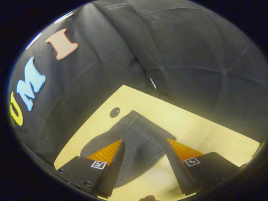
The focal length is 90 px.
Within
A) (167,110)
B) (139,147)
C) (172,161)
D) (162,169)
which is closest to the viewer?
(172,161)

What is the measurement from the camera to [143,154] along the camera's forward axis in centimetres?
16.9

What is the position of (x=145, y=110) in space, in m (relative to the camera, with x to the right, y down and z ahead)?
(0.039, 0.037, 0.290)

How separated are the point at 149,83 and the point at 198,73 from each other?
431 mm

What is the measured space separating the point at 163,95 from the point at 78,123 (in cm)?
68.6

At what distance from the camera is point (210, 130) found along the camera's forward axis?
5.53 inches

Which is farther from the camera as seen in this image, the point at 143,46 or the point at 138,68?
the point at 138,68

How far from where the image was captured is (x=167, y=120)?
22.4cm

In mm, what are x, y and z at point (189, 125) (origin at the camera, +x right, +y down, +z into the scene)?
(133, 71, 179)

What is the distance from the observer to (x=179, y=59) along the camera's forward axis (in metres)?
0.336

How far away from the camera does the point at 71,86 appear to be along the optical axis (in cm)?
45.8

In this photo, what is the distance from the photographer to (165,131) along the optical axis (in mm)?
196

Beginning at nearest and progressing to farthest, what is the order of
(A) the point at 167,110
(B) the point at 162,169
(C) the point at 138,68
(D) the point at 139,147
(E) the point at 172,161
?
1. (E) the point at 172,161
2. (B) the point at 162,169
3. (D) the point at 139,147
4. (A) the point at 167,110
5. (C) the point at 138,68

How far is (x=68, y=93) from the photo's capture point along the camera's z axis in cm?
45.7

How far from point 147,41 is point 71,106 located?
0.630 m

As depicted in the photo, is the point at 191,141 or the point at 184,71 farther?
the point at 184,71

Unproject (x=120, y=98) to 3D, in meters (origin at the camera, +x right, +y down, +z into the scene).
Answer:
(-0.065, -0.010, 0.419)

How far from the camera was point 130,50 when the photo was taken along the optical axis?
508 mm

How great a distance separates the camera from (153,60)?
453 millimetres

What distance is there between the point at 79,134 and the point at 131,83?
1.750ft

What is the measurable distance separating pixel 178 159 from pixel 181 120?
155 mm

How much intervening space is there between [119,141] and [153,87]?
64.9cm

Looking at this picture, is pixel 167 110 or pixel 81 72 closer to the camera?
pixel 167 110
